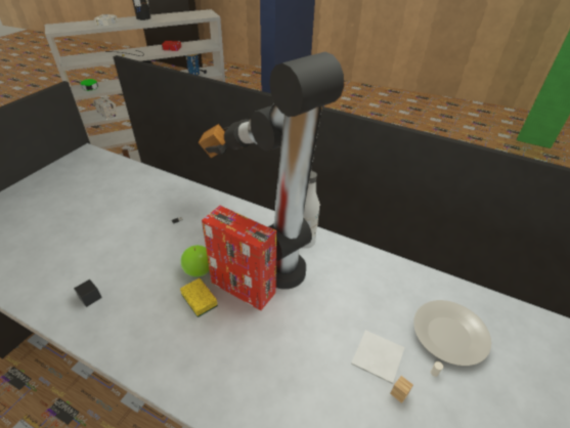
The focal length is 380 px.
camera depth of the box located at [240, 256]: 83.0cm
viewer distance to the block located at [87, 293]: 89.5cm
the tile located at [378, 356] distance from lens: 82.8cm
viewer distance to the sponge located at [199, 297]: 91.0cm
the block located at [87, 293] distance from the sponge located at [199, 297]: 26.0cm
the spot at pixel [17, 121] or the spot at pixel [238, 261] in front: the spot at pixel [238, 261]
